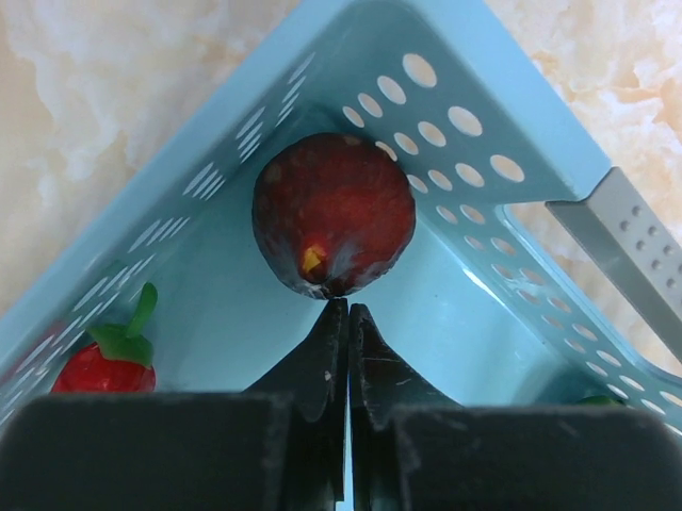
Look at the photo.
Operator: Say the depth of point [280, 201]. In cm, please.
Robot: 13.0 cm
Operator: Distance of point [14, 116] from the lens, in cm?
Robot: 14.1 cm
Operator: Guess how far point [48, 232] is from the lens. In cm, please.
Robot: 14.7 cm
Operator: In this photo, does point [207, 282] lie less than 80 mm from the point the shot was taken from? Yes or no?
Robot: no
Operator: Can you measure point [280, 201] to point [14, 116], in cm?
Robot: 8.9 cm
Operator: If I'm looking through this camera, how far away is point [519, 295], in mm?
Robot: 169 mm
